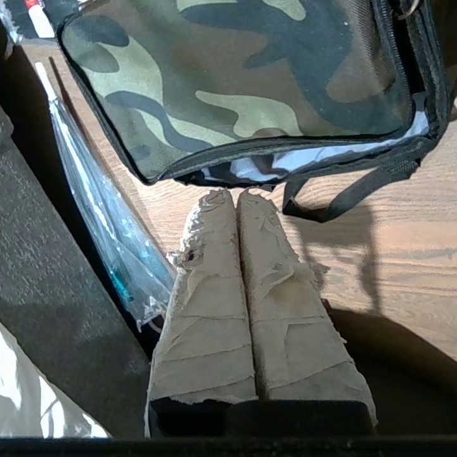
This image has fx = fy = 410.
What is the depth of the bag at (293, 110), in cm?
37.7
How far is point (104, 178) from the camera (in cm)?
80.3
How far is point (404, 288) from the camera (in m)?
0.60
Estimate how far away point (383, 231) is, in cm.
55.9
